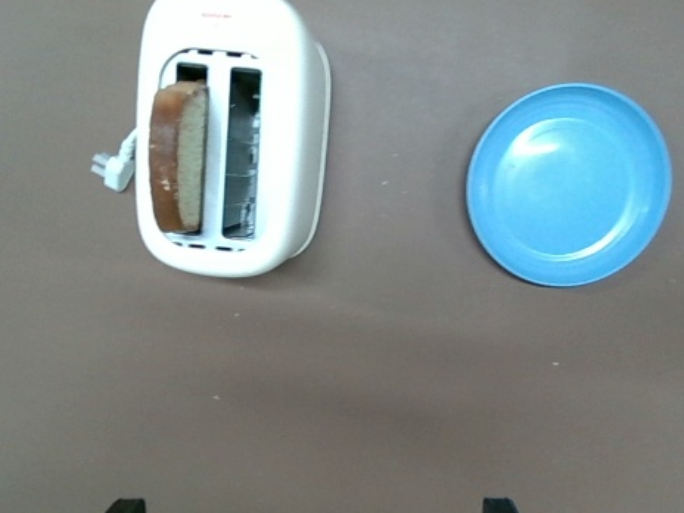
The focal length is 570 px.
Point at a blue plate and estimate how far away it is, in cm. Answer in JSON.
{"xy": [569, 182], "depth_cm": 57.6}
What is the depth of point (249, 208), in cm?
46.2
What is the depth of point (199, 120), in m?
0.419
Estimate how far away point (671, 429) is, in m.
0.629
